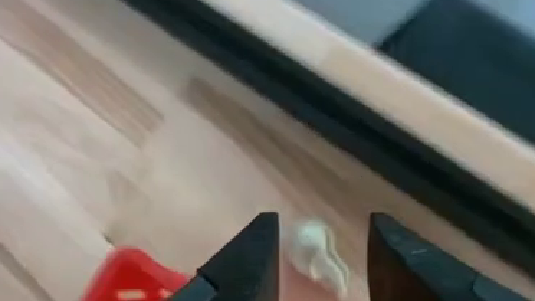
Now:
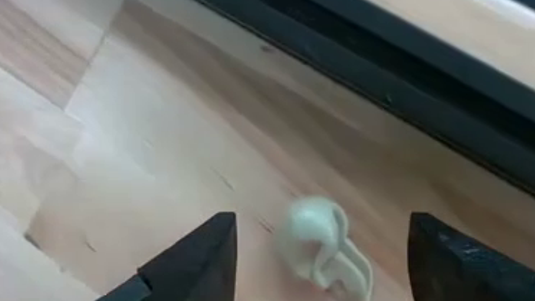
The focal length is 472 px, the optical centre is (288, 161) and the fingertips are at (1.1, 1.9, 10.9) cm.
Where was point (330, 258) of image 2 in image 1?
[320, 260]
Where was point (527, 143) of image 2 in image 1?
[450, 192]
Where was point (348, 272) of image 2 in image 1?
[332, 270]
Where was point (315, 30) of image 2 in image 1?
[319, 113]
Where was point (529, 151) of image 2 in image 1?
[452, 198]
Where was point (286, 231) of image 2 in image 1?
[292, 241]
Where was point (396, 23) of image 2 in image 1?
[369, 112]
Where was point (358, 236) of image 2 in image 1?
[339, 247]
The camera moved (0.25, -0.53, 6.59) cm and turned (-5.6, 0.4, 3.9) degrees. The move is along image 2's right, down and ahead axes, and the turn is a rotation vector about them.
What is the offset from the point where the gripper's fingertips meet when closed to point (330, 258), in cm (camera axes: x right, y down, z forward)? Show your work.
In image 1: (320, 260)
Lens distortion: small
With the camera's turn undone = (320, 260) rotated by (5.6, -0.4, -3.9) degrees = (321, 210)
Parallax in y = 210 - 258 = -48 px
Pixels from centre = 210 - 161 = 49 px
Depth = (focal length * move down - pixels from centre * move ahead) / parallax = (472 * (-0.53) - 49 * 6.59) / (-48) = (-250.16 - 322.91) / (-48) = -573.07 / (-48) = 11.9 cm
Right of the camera = (x - centre x) * depth / focal length = (330 - 288) * 11.9 / 472 = 1.1 cm
Down from the camera = (y - centre y) * depth / focal length = (258 - 161) * 11.9 / 472 = 2.4 cm
Offset = (right, down, depth) - fingertips = (1.1, 2.4, 11.9) - (1.1, 1.9, 10.9) = (0.0, 0.5, 1.0) cm
Between the fingers? maybe
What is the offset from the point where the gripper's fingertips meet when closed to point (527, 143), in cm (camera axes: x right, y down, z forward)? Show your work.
In image 1: (450, 192)
Lens distortion: small
With the camera's turn undone = (450, 192) rotated by (5.6, -0.4, -3.9) degrees = (446, 135)
Parallax in x = 446 - 527 = -81 px
Pixels from centre = 446 - 288 = 158 px
Depth = (focal length * move right - pixels from centre * move ahead) / parallax = (472 * 0.25 - 158 * 6.59) / (-81) = (118 - 1041.22) / (-81) = -923.22 / (-81) = 11.4 cm
Right of the camera = (x - centre x) * depth / focal length = (527 - 288) * 11.4 / 472 = 5.8 cm
Down from the camera = (y - centre y) * depth / focal length = (143 - 161) * 11.4 / 472 = -0.4 cm
Offset = (right, down, depth) - fingertips = (5.8, -0.4, 11.4) - (1.1, 1.9, 10.9) = (4.7, -2.3, 0.5) cm
Between the fingers? no
